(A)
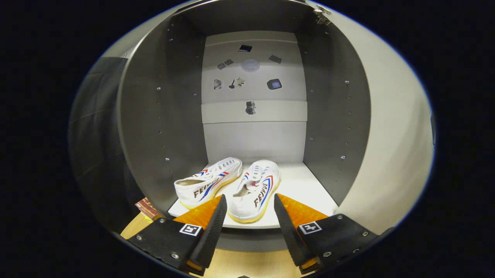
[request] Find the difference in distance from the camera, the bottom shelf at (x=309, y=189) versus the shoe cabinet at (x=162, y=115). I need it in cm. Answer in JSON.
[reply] {"estimate_cm": 5.9}
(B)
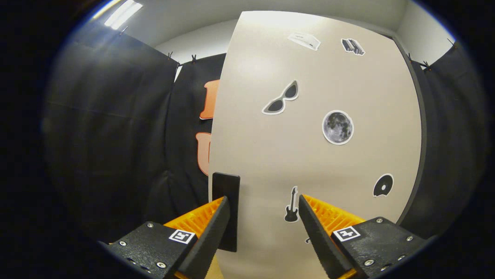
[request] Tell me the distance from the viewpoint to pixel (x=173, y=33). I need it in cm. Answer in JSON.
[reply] {"estimate_cm": 183.8}
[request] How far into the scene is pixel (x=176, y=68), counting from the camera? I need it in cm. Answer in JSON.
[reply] {"estimate_cm": 105.7}
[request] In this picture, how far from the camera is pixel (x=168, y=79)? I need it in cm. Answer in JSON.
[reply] {"estimate_cm": 99.6}
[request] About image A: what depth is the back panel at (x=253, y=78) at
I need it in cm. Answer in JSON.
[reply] {"estimate_cm": 35.3}
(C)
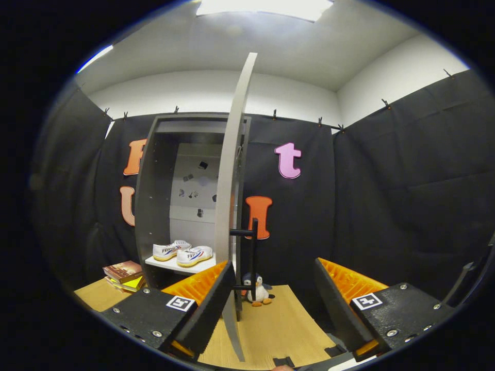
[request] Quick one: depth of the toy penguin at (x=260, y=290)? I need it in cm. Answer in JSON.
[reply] {"estimate_cm": 70.1}
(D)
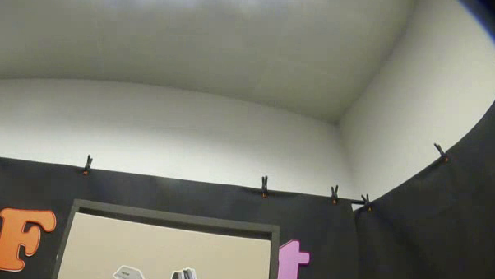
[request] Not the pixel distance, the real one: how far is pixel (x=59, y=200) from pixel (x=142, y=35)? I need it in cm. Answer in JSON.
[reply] {"estimate_cm": 148.3}
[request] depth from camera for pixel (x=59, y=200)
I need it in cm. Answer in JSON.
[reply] {"estimate_cm": 84.5}
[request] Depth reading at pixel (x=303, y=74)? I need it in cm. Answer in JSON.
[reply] {"estimate_cm": 209.0}
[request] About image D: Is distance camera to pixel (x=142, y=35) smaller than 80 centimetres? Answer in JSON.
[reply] {"estimate": false}
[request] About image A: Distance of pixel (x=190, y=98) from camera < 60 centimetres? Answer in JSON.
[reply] {"estimate": true}
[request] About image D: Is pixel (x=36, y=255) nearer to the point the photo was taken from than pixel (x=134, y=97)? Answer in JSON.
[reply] {"estimate": true}
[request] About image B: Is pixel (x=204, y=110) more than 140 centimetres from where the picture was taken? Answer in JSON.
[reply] {"estimate": false}
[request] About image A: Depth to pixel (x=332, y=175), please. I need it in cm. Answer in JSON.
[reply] {"estimate_cm": 22.5}
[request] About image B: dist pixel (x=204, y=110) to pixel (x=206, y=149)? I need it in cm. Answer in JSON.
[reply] {"estimate_cm": 28.2}
